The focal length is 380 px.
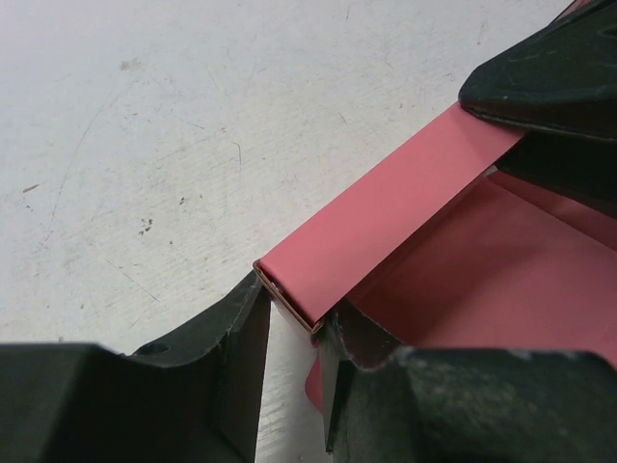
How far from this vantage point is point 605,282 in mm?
163

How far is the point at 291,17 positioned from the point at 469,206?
8.40 inches

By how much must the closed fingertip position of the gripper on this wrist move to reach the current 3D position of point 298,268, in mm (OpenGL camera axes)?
(3, 8, 39)

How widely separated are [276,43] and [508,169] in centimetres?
21.7

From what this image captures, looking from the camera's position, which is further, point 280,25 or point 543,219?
point 280,25

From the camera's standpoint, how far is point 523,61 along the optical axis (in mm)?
105

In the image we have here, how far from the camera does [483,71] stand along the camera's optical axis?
4.44 inches

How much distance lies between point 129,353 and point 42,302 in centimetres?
7.1

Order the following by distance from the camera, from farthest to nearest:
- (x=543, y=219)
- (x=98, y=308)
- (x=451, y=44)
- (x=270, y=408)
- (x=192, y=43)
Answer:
(x=192, y=43)
(x=451, y=44)
(x=98, y=308)
(x=543, y=219)
(x=270, y=408)

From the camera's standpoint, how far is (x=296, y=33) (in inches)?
11.30

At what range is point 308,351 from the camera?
169 mm

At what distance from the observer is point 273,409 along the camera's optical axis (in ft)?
0.528

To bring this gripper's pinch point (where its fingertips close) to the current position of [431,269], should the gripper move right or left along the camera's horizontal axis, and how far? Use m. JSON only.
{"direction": "right", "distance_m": 0.064}

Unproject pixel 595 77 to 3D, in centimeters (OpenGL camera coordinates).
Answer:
(6.8, 3.7, -8.9)

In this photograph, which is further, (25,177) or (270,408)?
(25,177)

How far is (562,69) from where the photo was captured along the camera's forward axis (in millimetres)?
95

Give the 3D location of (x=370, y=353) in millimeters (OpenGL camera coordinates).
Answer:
(12, -22, -71)

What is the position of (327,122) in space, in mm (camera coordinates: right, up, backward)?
(13, 71, -235)

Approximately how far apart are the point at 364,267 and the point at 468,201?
109 millimetres

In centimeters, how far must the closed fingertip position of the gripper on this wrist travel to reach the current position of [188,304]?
7.4

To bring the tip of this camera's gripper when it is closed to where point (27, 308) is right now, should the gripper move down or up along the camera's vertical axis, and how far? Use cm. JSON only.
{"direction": "down", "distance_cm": 2.4}

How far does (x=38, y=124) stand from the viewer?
302 mm

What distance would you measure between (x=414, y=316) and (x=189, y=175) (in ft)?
0.520

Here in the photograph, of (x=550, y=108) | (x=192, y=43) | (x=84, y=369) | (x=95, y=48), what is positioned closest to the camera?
(x=84, y=369)

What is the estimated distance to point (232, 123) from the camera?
0.829ft

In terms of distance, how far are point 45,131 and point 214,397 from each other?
0.314m

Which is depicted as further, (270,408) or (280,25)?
(280,25)
